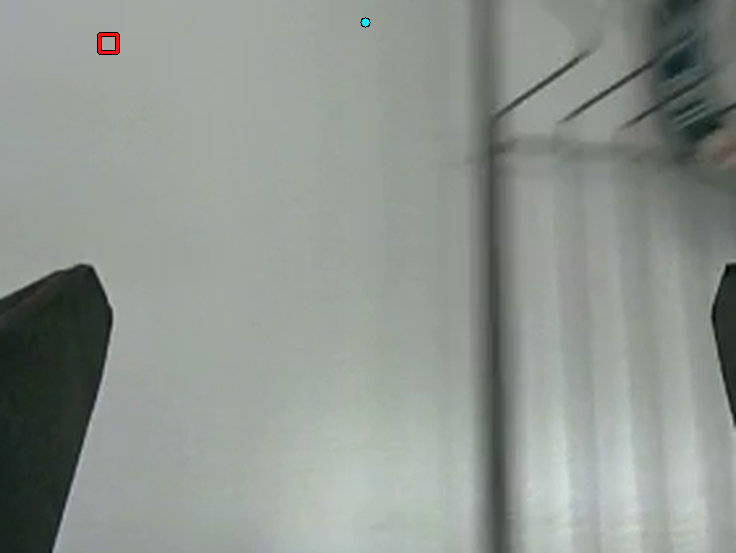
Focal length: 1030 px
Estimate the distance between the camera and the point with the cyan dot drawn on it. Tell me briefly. 0.473 m from the camera.
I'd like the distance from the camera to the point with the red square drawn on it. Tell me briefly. 0.448 m.
